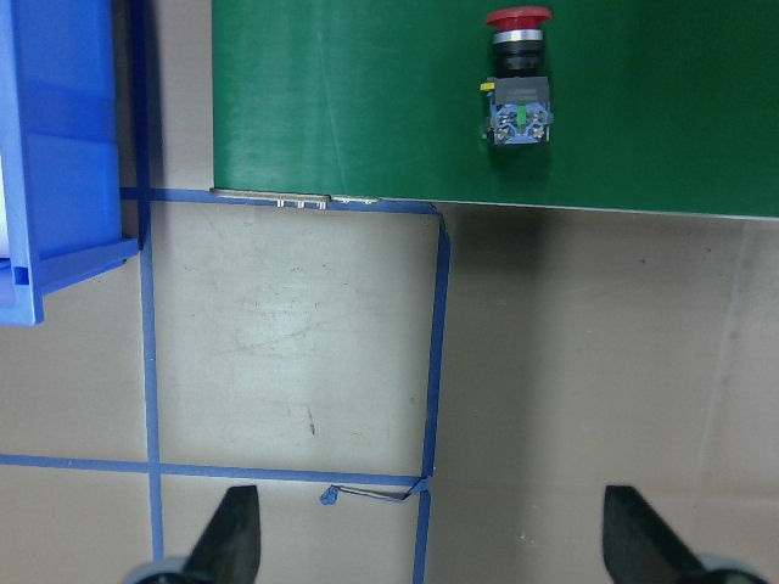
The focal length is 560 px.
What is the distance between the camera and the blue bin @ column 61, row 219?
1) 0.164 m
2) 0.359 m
2) 0.359 m

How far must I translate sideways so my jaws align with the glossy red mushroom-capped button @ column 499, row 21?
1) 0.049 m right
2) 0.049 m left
1) 0.049 m right

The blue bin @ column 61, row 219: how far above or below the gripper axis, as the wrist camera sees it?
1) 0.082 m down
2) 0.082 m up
2) 0.082 m up

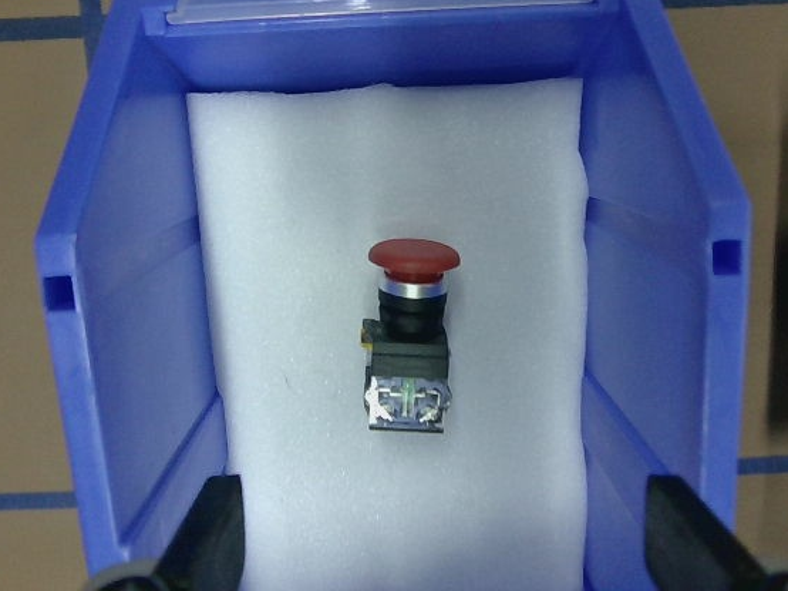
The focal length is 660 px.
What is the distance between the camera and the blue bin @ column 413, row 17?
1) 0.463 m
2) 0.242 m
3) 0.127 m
2) 0.242 m

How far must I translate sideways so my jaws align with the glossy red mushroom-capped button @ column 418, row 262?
0.005 m left

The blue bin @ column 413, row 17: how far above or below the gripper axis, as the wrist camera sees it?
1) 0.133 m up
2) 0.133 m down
1) 0.133 m up

